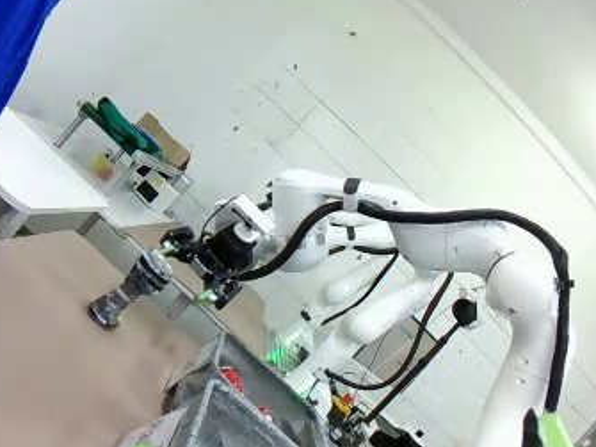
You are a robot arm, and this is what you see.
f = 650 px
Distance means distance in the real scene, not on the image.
The distance separating the spot at [465, 36] and the spot at [264, 399] is roughly 3.16 m.
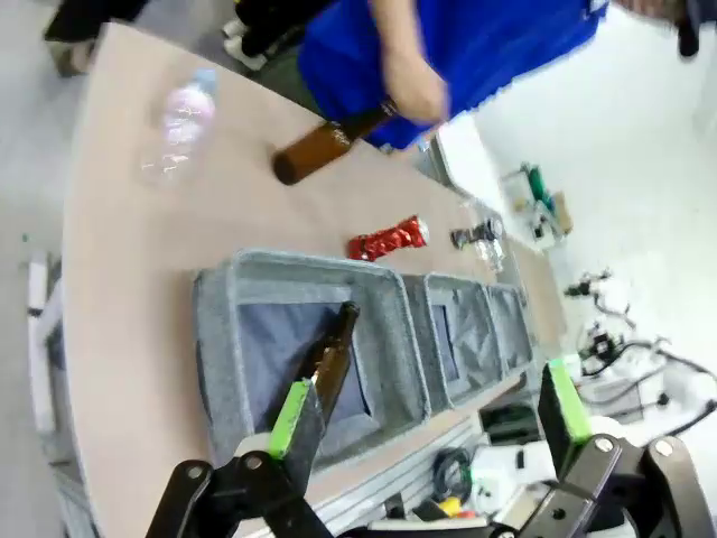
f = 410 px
The distance separating the spot at [692, 228] and the spot at [458, 121] is roughly 2.74 m.
